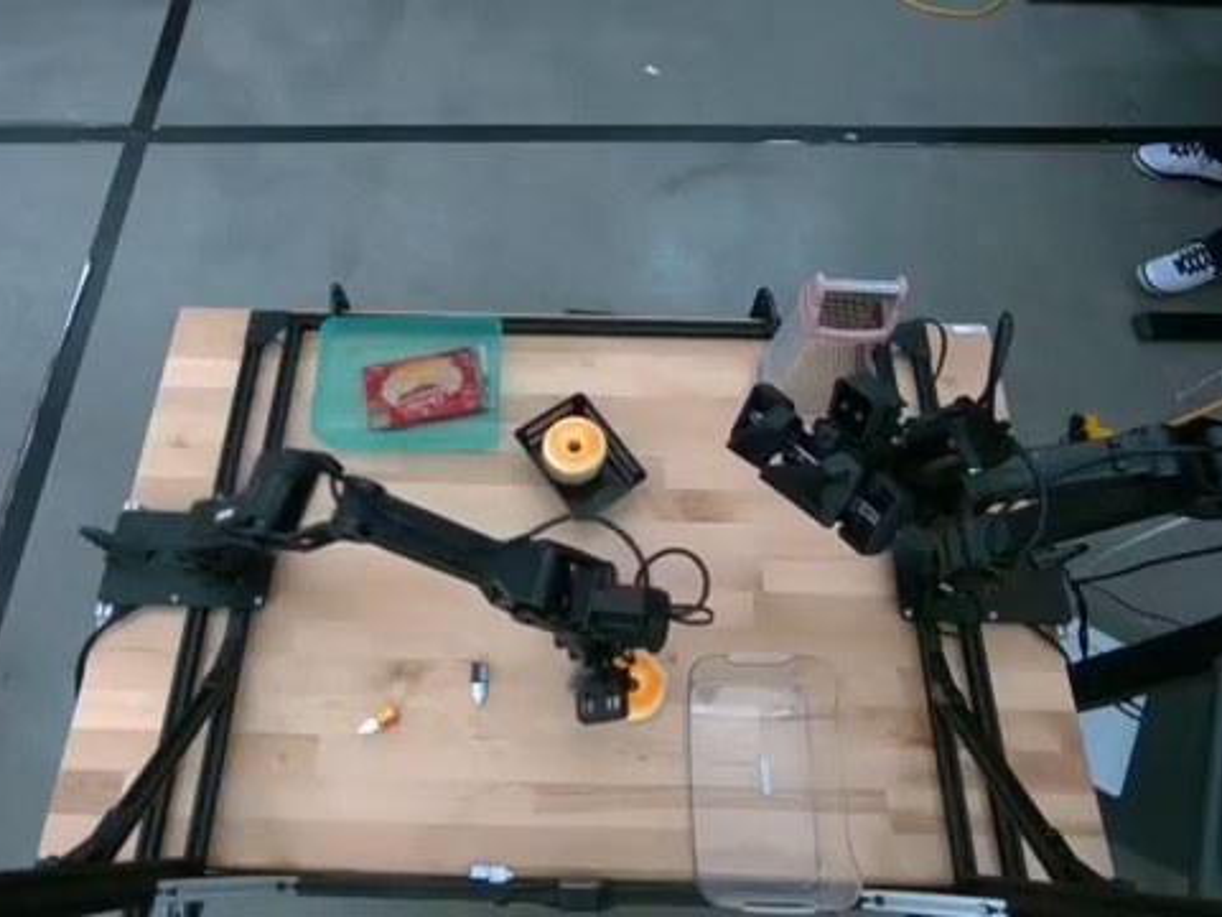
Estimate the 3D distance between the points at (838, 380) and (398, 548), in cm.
40.4
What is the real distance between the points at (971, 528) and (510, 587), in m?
0.529
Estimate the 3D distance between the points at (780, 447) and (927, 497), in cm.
15.9
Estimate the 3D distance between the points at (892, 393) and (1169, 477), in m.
0.259
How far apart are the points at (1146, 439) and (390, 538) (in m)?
0.658
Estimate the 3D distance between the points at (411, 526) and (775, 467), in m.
0.313
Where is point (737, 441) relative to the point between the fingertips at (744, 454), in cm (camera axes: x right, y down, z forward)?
-0.2, -1.1, 2.2
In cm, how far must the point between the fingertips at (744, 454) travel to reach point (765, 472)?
2.7
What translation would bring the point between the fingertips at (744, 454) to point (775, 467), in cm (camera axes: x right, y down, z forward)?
2.0, 1.0, -1.9
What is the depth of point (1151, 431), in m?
0.697
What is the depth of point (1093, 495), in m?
0.810
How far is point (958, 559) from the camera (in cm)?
90.7
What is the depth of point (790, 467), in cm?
63.4
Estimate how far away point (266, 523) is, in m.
0.702
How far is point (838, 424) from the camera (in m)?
0.694
